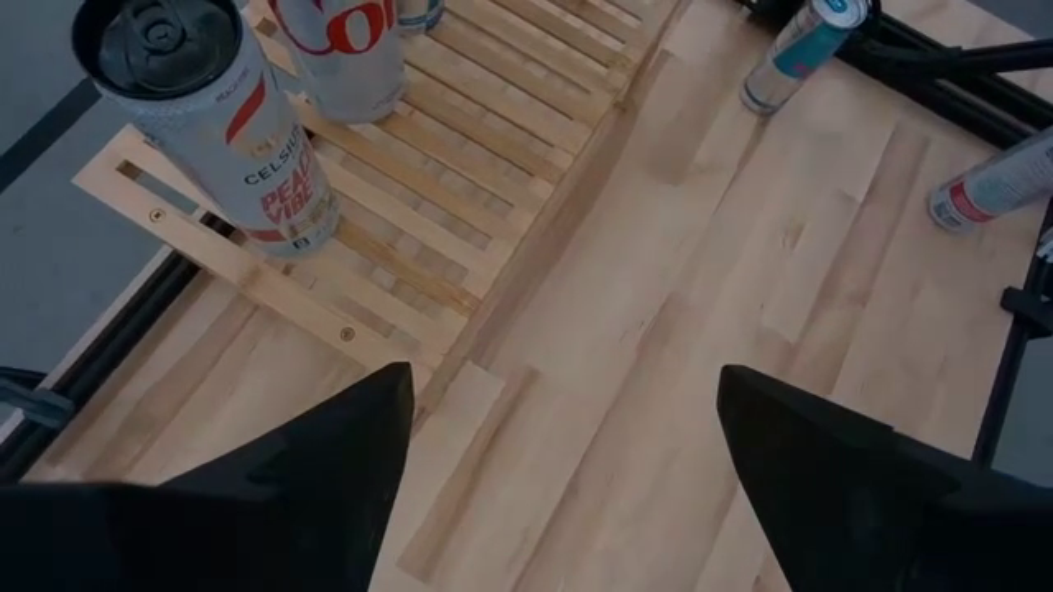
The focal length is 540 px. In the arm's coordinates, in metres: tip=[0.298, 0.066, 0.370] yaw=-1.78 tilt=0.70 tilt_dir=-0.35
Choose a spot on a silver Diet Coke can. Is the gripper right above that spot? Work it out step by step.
Silver Diet Coke can: pixel (341, 32)
Spot straight below the gripper: (491, 469)
Offset right in the image: about -0.094 m
Offset up in the image: about 0.202 m
Image right, in the arm's axes = (cos(yaw), sin(yaw)) = (cos(-1.78), sin(-1.78)) = (-0.208, -0.978)
Image up, in the arm's axes = (-sin(yaw), cos(yaw)) = (0.978, -0.208)
Move = offset right * image right + offset up * image up = -0.094 * (-0.208, -0.978) + 0.202 * (0.978, -0.208) = (0.217, 0.050) m
Goal = tip + move = (0.298, 0.066) + (0.217, 0.050) = (0.515, 0.116) m
Length of the move = sqrt(0.217^2 + 0.050^2) = 0.223 m
Lined up (within 0.02 m)? 0.223 >= 0.02, so no
